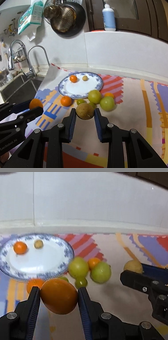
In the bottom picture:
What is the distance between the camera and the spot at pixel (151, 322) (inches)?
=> 9.7 inches
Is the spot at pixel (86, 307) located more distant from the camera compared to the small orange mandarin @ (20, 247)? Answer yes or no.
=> No
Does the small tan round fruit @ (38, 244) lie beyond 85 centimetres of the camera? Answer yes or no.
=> No
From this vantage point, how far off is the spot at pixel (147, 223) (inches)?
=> 22.5 inches
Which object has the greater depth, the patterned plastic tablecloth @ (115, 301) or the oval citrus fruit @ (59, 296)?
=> The patterned plastic tablecloth
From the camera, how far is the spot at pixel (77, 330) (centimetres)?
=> 21.7 centimetres
